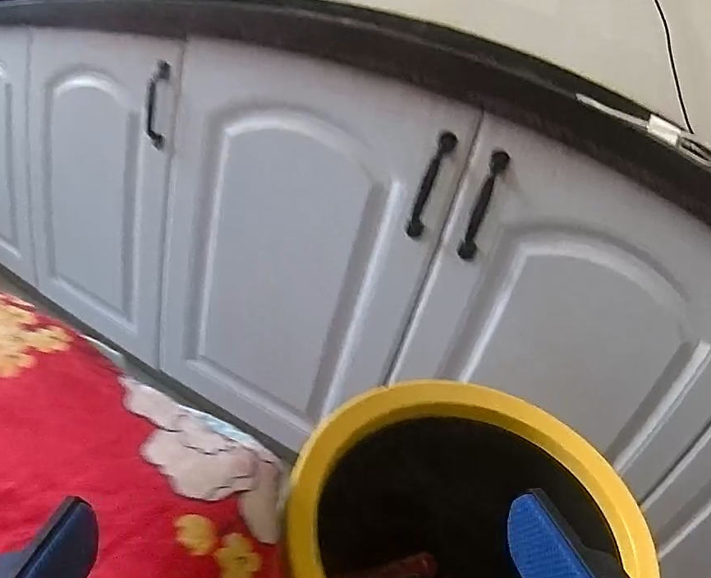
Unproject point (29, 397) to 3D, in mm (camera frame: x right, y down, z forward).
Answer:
(-154, 47, 200)

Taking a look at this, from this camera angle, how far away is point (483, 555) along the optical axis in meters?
0.430

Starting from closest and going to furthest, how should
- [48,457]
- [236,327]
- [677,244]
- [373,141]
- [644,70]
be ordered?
[48,457], [677,244], [373,141], [236,327], [644,70]

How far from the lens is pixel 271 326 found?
720 millimetres

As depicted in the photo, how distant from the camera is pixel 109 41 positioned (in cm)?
64.1

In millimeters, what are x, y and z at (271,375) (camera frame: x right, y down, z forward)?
(-128, 131, 759)

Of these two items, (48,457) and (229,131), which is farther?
(229,131)

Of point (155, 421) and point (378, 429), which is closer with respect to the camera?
point (155, 421)

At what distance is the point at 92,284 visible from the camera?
88.0 centimetres

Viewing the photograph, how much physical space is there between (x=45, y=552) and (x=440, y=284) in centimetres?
53.7

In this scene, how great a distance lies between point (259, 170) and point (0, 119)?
2.196ft

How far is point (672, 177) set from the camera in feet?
1.352

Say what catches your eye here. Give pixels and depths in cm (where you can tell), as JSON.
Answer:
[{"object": "yellow-rimmed bin", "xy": [461, 400], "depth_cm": 38.5}, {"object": "black counter", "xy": [543, 81]}]

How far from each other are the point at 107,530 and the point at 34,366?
0.325 ft

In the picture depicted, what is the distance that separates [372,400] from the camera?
356 millimetres

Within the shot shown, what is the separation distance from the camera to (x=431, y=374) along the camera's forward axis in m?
0.635

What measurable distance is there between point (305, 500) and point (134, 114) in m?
0.636

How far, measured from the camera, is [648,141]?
1.333 feet
